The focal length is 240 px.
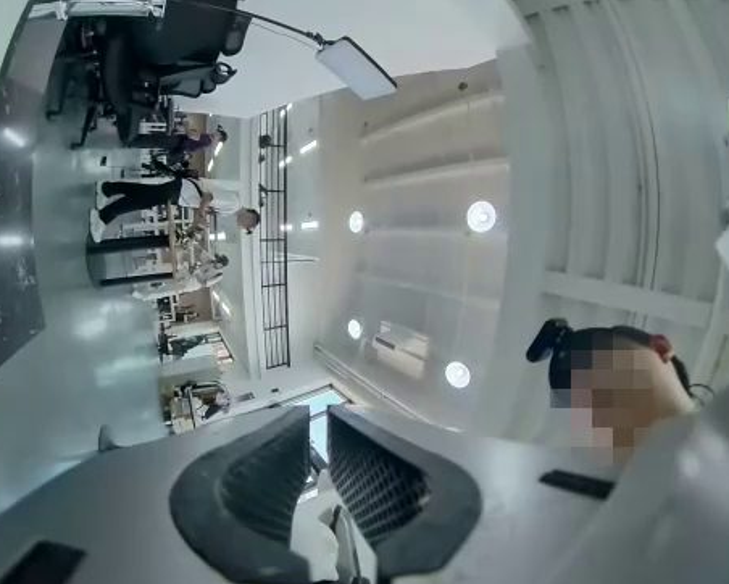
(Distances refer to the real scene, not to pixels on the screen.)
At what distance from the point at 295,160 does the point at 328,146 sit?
1.002m

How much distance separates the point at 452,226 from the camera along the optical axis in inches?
203.38

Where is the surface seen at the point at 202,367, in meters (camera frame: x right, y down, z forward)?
(-4.231, 2.058, 5.431)

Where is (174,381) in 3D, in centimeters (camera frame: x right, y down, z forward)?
(-464.7, 232.6, 477.4)

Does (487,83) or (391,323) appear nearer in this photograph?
(487,83)

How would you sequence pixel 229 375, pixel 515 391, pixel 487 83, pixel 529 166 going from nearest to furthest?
1. pixel 529 166
2. pixel 515 391
3. pixel 487 83
4. pixel 229 375

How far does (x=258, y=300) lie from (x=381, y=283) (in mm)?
3304

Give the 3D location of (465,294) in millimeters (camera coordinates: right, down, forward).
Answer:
(2090, 54, 5021)

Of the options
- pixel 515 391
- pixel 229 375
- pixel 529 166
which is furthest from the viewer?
pixel 229 375

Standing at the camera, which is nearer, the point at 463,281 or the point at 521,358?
the point at 521,358

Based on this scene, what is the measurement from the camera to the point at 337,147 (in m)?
6.321

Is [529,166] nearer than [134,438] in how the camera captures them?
Yes

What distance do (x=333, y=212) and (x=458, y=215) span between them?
3373 millimetres

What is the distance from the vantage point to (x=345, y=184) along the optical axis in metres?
6.664

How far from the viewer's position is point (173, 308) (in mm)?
6333

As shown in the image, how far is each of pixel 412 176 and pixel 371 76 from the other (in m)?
5.099

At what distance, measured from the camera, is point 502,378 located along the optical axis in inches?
61.77

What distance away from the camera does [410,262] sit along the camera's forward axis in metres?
5.960

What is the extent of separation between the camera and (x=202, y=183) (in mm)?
1888

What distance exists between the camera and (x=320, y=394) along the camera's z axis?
6.143 metres

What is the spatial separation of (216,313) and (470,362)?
7.499 m

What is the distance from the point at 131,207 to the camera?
59.63 inches

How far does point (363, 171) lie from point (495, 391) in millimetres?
6708
